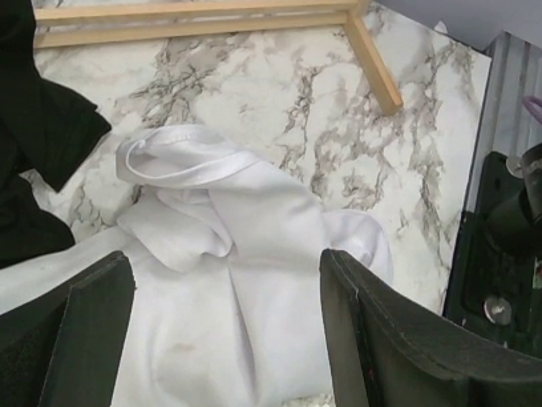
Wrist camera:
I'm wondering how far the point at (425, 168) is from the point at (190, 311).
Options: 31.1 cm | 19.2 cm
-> 31.1 cm
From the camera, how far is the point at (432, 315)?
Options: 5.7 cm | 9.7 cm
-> 9.7 cm
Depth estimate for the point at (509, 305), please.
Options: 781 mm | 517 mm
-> 517 mm
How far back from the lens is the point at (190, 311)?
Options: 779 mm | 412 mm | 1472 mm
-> 412 mm
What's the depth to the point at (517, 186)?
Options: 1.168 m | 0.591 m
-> 0.591 m
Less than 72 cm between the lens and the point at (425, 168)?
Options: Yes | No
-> Yes
